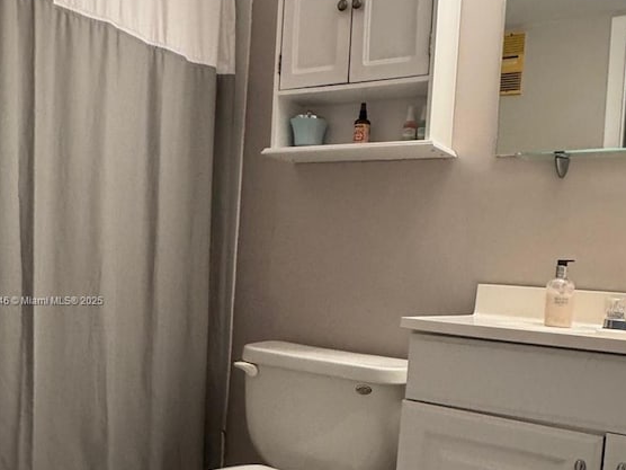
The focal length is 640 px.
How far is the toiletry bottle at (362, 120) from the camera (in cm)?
181.9
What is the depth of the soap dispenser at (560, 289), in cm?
146.7
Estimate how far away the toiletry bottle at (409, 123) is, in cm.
174.0
